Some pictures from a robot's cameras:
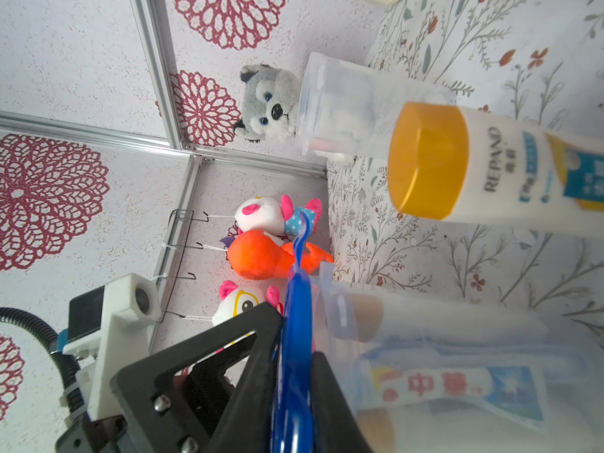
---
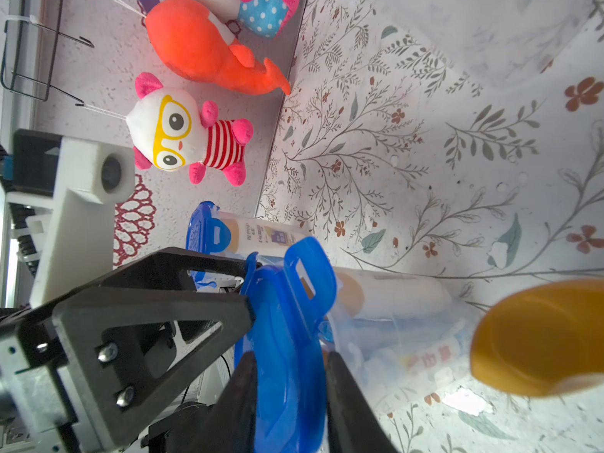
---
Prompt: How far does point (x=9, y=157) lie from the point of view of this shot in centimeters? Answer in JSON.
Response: {"result_cm": 12.6}

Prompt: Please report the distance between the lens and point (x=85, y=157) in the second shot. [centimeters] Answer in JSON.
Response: {"result_cm": 12.0}

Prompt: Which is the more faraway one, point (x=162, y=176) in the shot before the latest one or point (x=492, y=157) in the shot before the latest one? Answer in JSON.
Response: {"result": "point (x=162, y=176) in the shot before the latest one"}

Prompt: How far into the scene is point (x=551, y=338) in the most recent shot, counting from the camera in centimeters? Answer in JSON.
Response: {"result_cm": 7.0}

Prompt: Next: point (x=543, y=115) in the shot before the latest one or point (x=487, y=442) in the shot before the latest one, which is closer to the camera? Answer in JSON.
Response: {"result": "point (x=487, y=442) in the shot before the latest one"}

